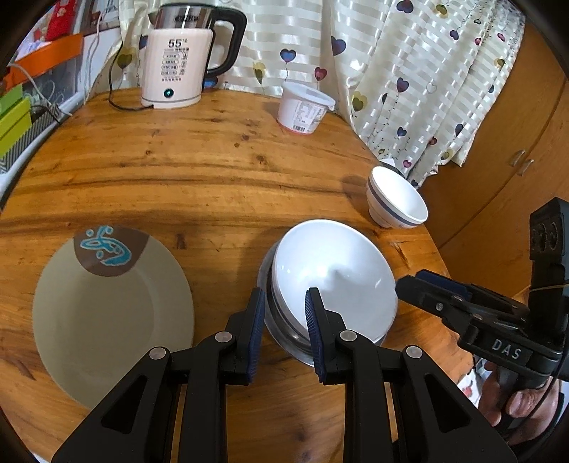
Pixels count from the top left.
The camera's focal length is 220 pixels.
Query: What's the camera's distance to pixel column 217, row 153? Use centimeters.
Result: Approx. 29.8 cm.
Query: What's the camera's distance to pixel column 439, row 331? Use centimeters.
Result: Approx. 23.7 cm.
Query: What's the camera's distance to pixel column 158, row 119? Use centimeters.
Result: Approx. 31.3 cm.
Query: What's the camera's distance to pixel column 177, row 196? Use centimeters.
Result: Approx. 23.0 cm.
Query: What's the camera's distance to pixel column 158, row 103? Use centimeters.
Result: Approx. 33.0 cm.
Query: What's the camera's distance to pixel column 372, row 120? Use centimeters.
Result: Approx. 65.0 cm.
